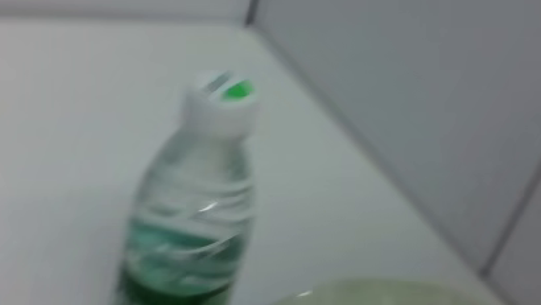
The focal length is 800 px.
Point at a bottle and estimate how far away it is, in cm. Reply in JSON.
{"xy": [185, 256], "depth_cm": 37.2}
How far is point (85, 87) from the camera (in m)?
0.667
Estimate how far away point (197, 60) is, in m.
0.759
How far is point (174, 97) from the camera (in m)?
0.694
